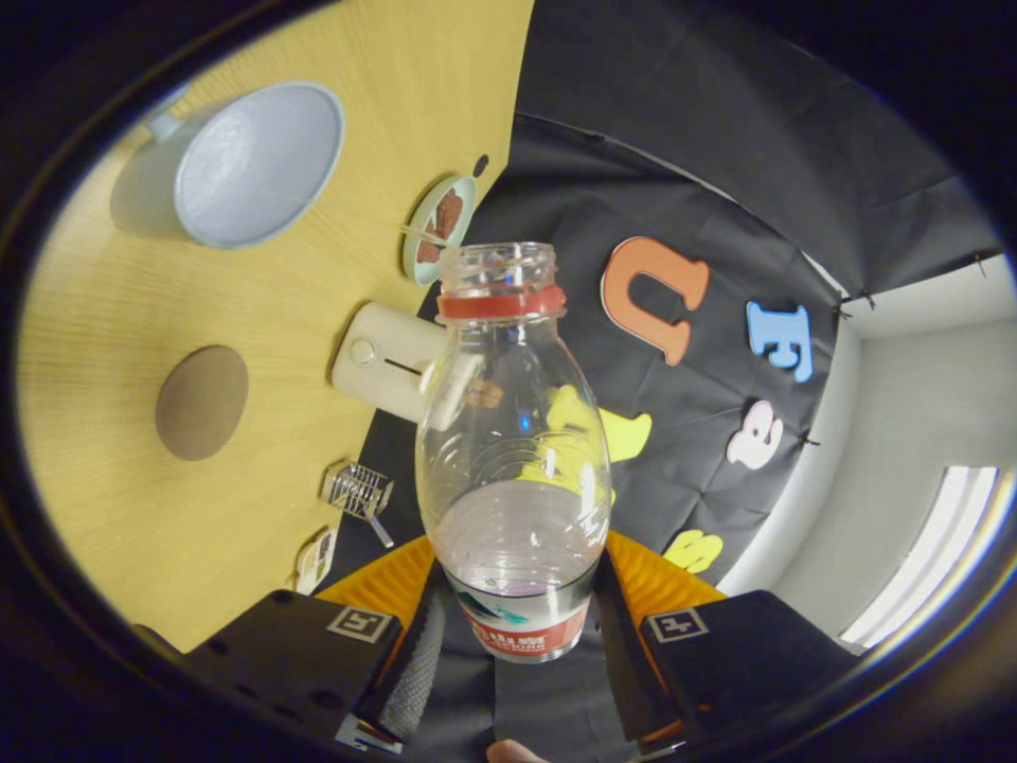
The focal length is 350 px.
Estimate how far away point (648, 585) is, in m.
0.09
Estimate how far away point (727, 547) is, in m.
1.01
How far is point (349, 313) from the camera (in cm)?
42.8
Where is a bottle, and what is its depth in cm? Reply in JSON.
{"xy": [512, 445], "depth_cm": 8.4}
